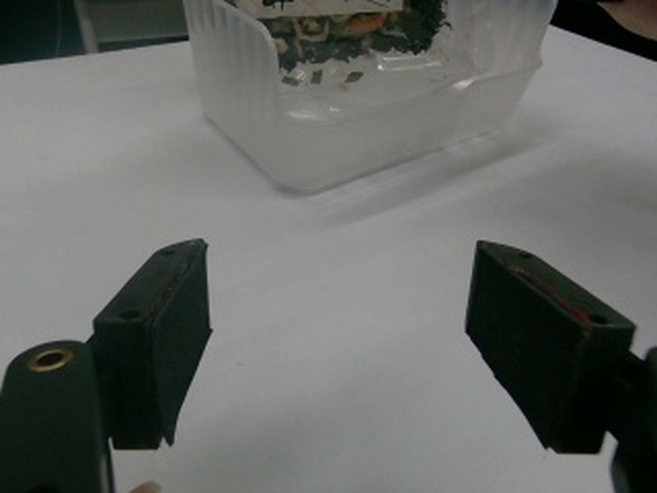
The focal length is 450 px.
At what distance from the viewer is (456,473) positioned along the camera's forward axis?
164 millimetres

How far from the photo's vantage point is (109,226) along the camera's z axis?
0.755 feet

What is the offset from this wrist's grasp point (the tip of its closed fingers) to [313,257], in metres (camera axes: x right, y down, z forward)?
(-0.010, -0.002, 0.119)

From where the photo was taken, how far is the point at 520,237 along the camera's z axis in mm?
268

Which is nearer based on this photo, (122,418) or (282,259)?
(122,418)

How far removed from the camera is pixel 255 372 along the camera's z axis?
0.182 m

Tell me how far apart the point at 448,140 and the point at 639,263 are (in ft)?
0.449

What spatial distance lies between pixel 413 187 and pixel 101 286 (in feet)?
0.627

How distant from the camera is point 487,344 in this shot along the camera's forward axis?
0.098 meters

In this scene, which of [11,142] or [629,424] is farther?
[11,142]

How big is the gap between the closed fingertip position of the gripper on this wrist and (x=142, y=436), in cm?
5.9

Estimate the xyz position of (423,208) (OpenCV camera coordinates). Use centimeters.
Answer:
(5.7, -2.3, 27.5)

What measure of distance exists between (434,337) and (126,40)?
169.4 cm

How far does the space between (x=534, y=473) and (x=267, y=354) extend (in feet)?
0.360

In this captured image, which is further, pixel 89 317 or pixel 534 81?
pixel 534 81

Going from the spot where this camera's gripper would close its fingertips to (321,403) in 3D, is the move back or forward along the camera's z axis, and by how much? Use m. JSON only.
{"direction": "forward", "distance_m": 0.062}

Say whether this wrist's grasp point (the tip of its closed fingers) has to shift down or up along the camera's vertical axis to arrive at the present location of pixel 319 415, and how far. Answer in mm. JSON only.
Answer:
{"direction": "down", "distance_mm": 58}

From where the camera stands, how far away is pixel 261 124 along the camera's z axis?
244mm

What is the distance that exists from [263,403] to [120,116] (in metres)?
0.242

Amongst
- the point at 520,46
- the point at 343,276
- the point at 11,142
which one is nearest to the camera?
the point at 343,276

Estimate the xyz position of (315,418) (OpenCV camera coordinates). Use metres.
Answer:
(-0.005, 0.066, 0.171)

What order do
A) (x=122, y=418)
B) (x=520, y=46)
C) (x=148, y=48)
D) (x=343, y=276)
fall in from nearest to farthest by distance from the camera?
(x=122, y=418) < (x=343, y=276) < (x=520, y=46) < (x=148, y=48)

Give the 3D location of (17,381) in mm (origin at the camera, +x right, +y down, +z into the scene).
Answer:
(-43, 19, 59)

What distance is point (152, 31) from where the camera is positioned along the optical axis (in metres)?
1.558

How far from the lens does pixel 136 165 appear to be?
0.271 metres

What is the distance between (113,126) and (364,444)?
0.859 feet

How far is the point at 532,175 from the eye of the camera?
31.8cm
